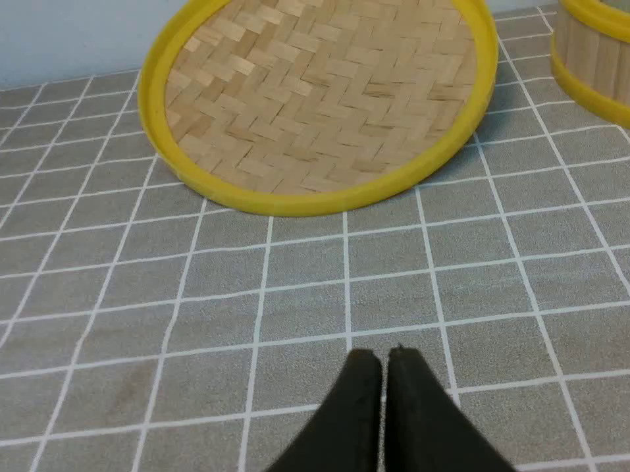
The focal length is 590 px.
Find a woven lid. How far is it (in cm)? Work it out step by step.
Position in the image: (320, 84)
Endpoints: (164, 97), (467, 97)
Span in the image = 467 - 164 = 303 px
Actual span ≈ 22.7 cm
Depth = focal length × actual span / span in the image = 590 × 22.7 / 303 = 44.2 cm
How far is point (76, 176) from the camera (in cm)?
45.1
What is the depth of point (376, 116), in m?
0.431
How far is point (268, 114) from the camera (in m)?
0.446
